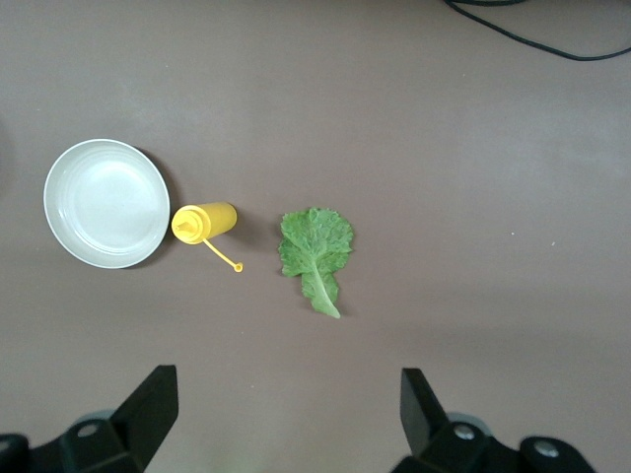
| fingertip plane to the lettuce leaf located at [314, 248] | 42.5 centimetres |
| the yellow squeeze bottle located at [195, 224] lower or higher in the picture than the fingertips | higher |
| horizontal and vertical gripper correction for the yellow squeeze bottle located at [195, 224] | left by 13.5 centimetres, then up by 4.2 centimetres |
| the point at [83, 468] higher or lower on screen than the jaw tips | lower |
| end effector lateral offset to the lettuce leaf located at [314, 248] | right by 0.9 centimetres |
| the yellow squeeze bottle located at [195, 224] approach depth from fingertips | 30.7 centimetres |
